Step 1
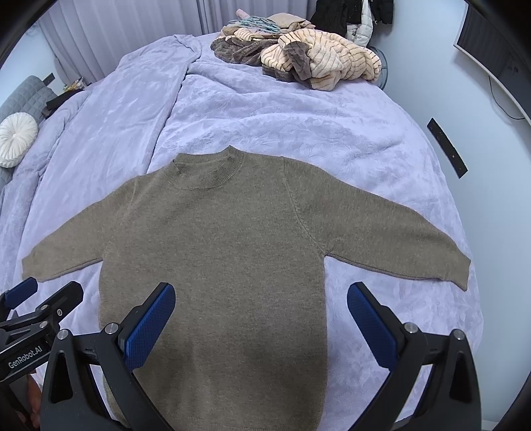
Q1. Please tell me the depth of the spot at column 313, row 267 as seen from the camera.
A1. ~31.3 centimetres

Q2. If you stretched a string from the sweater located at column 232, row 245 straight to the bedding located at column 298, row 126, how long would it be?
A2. ~29.3 centimetres

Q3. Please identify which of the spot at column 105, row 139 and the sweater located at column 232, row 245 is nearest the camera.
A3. the sweater located at column 232, row 245

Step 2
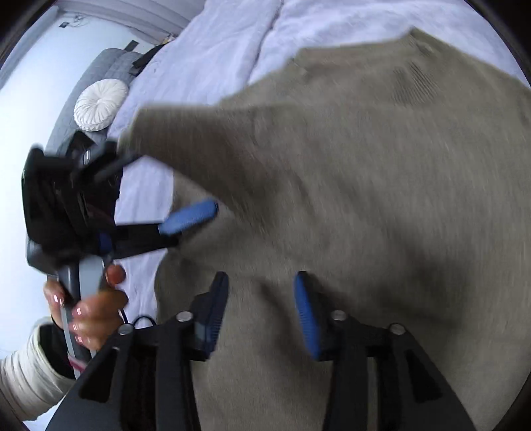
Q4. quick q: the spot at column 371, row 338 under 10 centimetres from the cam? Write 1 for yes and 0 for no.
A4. 1

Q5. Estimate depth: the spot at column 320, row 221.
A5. ~12.3 centimetres

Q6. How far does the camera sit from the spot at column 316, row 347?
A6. ~6.6 centimetres

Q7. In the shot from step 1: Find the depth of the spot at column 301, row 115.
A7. ~42.0 centimetres

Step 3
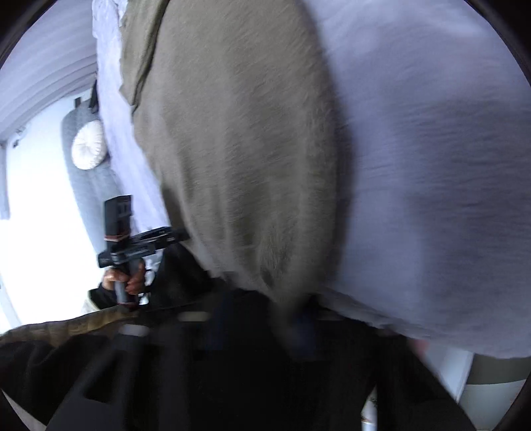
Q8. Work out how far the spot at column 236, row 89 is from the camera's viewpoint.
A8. ~11.4 centimetres

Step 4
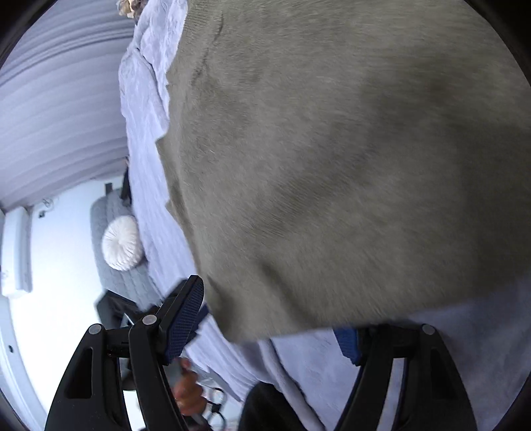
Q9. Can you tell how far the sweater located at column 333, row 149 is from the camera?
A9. ~6.9 centimetres

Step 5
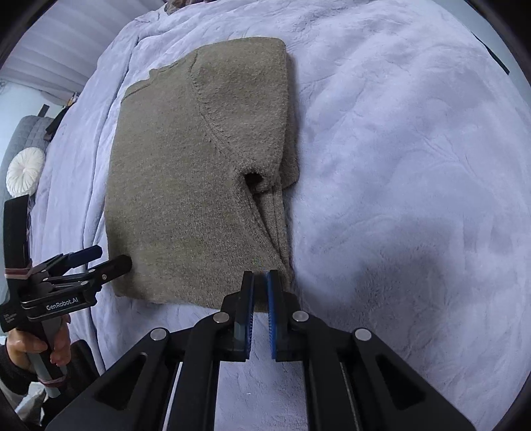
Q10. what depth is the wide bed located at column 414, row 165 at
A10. ~10.1 centimetres

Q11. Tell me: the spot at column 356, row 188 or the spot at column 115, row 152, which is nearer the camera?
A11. the spot at column 356, row 188

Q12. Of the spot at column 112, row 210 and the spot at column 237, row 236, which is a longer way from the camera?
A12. the spot at column 112, row 210

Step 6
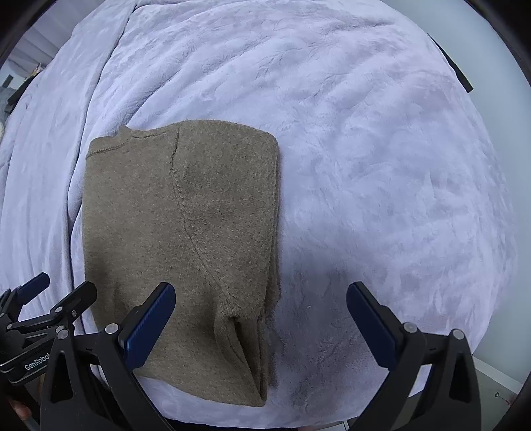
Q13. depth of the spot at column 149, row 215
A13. ~17.0 centimetres

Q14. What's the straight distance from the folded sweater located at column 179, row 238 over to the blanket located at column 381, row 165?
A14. ~21.0 centimetres

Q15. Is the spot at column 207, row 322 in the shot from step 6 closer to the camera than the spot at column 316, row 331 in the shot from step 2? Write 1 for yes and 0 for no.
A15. 0

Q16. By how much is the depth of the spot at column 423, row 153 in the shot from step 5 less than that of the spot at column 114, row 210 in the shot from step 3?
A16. 17.4 centimetres

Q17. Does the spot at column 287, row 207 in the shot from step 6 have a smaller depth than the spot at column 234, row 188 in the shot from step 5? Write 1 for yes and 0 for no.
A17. 0

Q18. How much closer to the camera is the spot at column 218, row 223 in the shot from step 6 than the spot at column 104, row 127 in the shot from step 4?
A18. 111.1 centimetres

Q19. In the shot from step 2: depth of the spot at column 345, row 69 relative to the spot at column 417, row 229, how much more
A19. ~2.9 centimetres

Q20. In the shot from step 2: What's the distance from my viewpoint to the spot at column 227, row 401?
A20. ~14.1 centimetres

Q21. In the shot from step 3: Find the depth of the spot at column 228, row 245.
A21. ~18.9 centimetres

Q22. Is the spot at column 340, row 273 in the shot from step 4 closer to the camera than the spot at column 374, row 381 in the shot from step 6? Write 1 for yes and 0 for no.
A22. 1

